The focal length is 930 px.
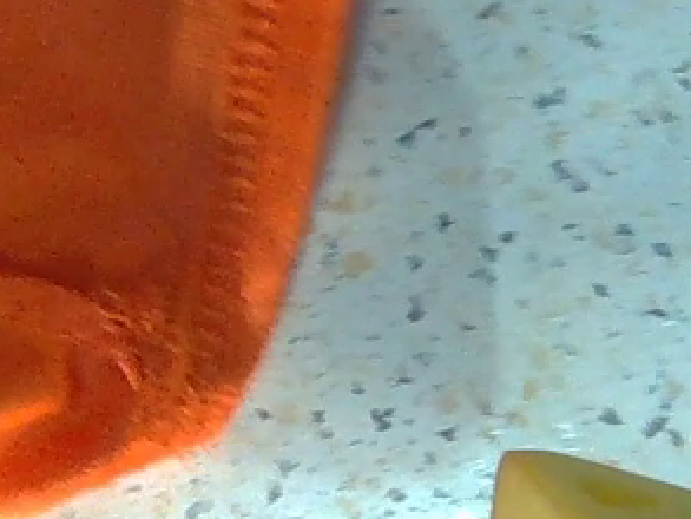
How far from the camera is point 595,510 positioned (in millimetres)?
82

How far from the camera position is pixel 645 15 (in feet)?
0.395

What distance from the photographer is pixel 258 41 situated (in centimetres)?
11.2

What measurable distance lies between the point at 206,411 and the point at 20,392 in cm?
2.6

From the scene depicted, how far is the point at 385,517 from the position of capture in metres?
0.140

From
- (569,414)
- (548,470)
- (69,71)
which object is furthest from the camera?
(569,414)

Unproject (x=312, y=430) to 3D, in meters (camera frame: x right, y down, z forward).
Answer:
(-0.005, 0.025, 0.139)

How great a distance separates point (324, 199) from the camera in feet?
0.429

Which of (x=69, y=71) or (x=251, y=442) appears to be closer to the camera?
(x=69, y=71)

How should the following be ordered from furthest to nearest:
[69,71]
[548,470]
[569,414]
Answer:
[569,414]
[69,71]
[548,470]

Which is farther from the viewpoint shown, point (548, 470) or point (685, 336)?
point (685, 336)

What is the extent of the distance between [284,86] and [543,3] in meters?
0.036

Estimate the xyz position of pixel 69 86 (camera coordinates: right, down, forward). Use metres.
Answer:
(-0.035, -0.022, 0.113)

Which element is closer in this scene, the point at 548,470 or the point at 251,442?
the point at 548,470

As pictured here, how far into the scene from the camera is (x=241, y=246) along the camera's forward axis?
122 millimetres

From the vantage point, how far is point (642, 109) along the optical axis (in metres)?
0.123

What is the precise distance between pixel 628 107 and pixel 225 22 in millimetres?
53

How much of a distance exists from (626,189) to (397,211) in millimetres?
30

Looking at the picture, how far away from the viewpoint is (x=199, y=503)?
0.472 feet

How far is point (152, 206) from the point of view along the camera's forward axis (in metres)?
0.118

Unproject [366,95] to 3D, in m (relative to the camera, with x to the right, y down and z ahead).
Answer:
(0.003, -0.023, 0.127)

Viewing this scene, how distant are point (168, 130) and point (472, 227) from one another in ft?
0.143
